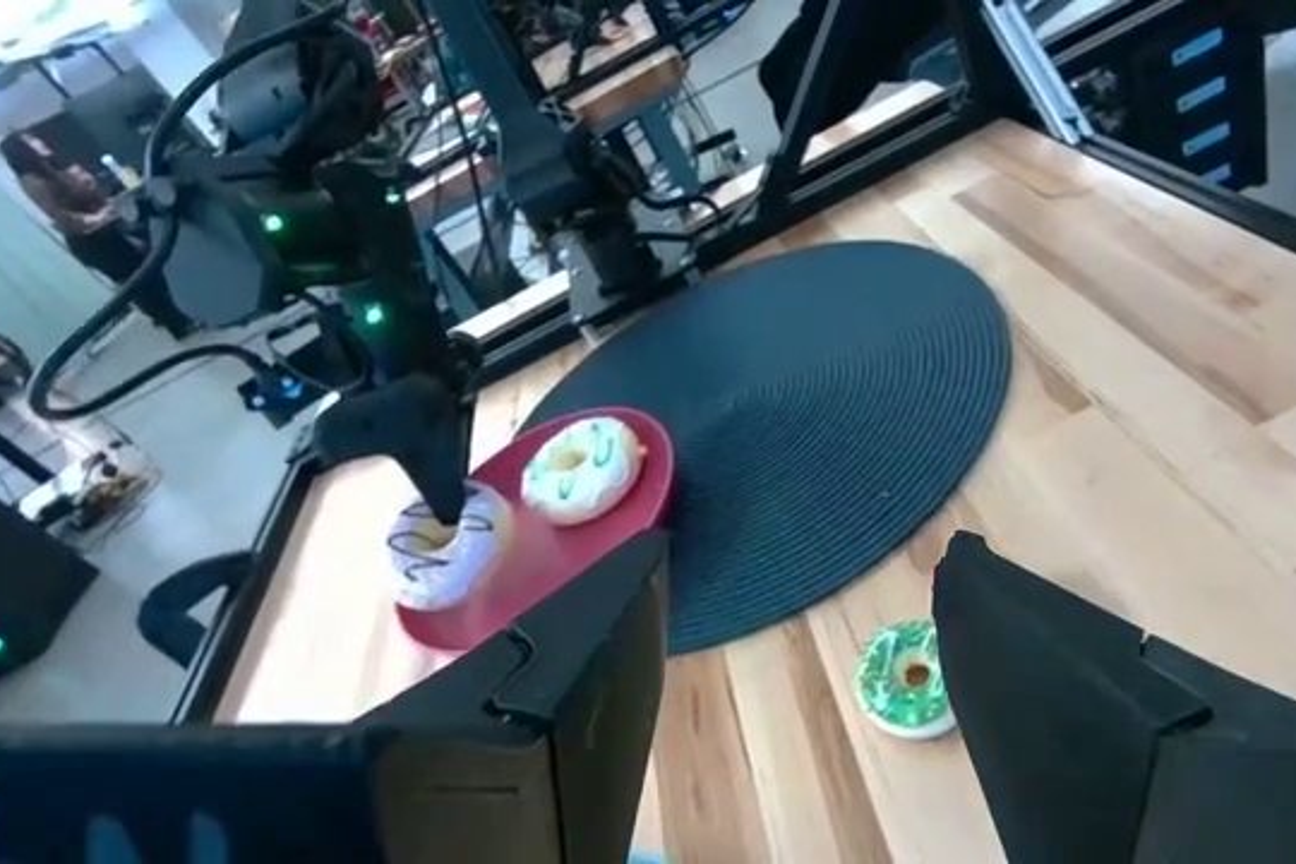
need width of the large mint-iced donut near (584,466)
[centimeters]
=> 7.6 centimeters
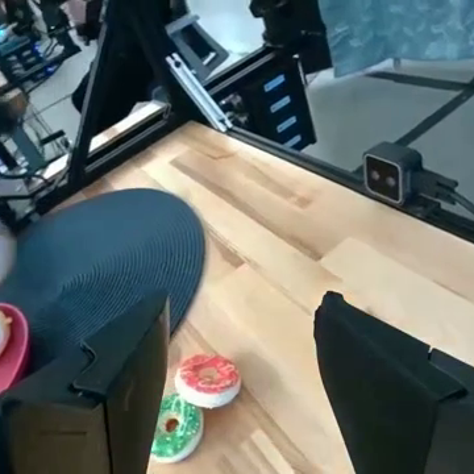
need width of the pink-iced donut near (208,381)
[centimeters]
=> 4.8 centimeters
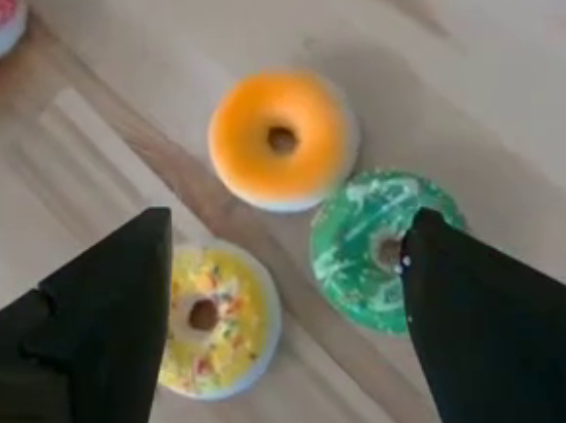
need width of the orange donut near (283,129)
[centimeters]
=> 4.9 centimeters
